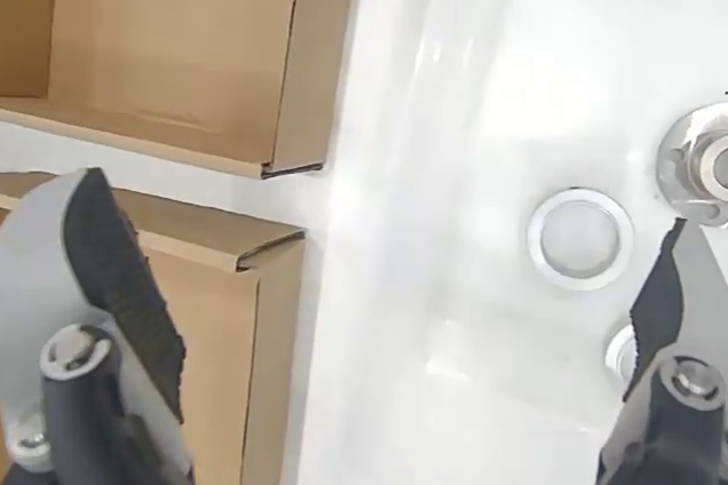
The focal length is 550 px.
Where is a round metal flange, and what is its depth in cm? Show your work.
Location: (723, 164)
Edge pixels: (725, 103), (725, 227)
Size in pixels = 227 - 103 = 124 px
Physical size ≈ 5.6 cm
Depth = focal length * physical size / size in pixels = 550 * 5.6 / 124 = 24.8 cm
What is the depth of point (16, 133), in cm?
37.2
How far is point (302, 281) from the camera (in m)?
0.32
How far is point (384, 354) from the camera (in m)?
0.31
